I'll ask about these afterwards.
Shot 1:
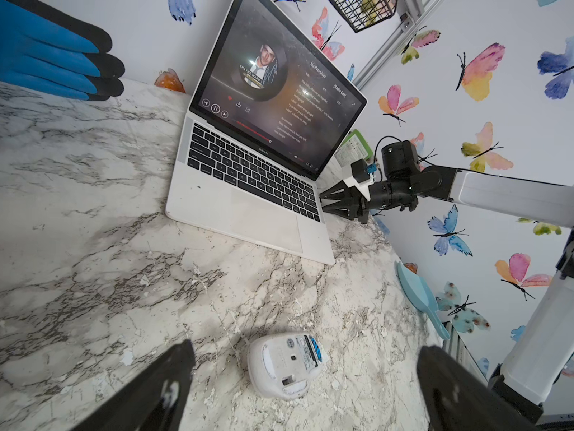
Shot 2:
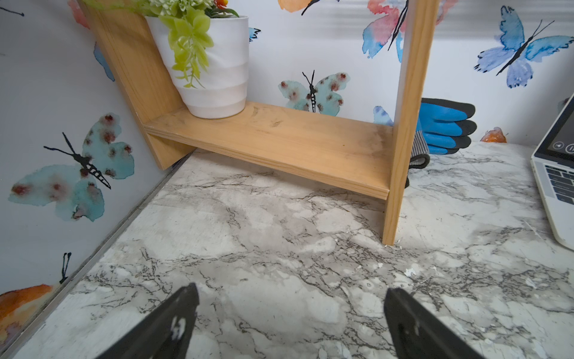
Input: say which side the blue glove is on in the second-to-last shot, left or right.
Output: Left
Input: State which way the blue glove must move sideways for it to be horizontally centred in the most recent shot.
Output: Left
